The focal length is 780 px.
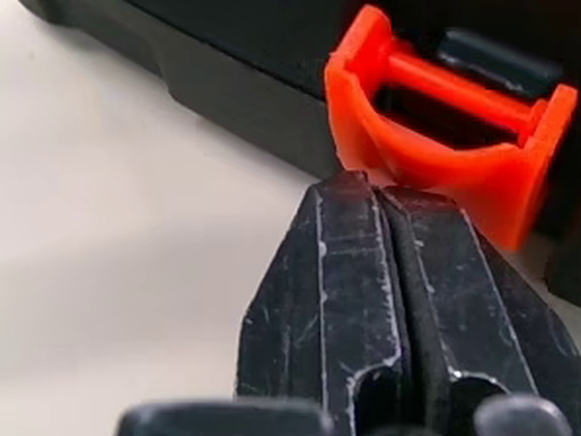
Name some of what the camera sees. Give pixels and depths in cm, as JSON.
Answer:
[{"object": "orange latch", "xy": [456, 128], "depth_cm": 10.7}]

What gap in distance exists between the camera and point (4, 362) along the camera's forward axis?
11.8 centimetres

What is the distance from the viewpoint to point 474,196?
0.331 ft

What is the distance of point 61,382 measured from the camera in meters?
0.116

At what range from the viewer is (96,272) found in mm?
128

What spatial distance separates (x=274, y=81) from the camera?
0.118 metres

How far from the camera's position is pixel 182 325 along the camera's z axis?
122 mm

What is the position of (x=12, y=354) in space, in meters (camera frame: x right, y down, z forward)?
(-0.042, 0.021, 0.119)

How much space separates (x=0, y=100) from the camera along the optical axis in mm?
153

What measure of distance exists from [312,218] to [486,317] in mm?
26

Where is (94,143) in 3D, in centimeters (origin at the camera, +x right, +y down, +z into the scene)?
(-3.7, -1.4, 14.6)

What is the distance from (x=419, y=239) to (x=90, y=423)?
5.8 cm

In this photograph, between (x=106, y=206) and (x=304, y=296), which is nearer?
(x=304, y=296)

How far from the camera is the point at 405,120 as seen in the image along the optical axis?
111mm

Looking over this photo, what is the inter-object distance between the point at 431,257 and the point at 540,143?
0.028 metres

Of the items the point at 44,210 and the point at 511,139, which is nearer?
the point at 511,139

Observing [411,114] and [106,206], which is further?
[106,206]

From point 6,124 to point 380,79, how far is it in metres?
0.080
